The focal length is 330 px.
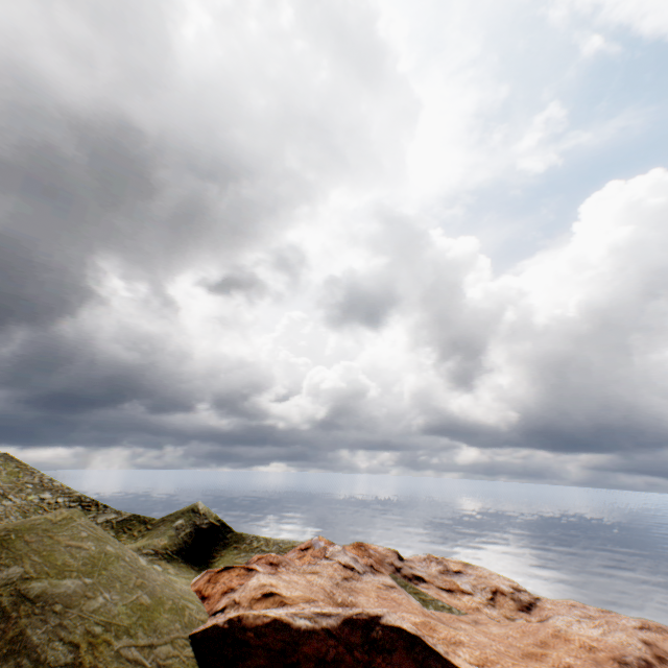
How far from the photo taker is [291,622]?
16.8 m

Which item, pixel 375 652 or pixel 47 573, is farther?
pixel 375 652

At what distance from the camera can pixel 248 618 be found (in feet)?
54.7

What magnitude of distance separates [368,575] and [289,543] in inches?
373

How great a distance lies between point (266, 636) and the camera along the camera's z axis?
53.2ft

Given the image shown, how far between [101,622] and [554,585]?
89.2 m

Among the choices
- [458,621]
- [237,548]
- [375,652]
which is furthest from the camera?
[237,548]

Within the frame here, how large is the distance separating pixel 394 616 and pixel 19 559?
17.8 metres

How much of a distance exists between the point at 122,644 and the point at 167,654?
2089 millimetres

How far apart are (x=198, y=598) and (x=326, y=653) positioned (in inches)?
359

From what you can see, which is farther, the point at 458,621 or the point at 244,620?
the point at 458,621

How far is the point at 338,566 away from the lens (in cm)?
2622

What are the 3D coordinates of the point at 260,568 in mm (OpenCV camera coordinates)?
(-5081, 16180, 23062)

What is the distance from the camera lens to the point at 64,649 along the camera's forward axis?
40.7 ft

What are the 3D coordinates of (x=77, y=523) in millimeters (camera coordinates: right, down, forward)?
(-13953, 10316, 18188)

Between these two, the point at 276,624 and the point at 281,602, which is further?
the point at 281,602

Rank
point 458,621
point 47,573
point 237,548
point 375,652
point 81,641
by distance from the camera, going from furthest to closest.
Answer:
point 237,548 > point 458,621 > point 375,652 > point 47,573 > point 81,641

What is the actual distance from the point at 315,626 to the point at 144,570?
32.9ft

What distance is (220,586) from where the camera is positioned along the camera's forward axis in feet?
68.8

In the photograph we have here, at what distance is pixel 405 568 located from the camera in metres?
33.6

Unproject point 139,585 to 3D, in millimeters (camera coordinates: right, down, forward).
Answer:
(-9908, 12777, 17000)

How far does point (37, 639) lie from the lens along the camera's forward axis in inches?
481

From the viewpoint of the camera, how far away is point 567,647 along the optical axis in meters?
24.7
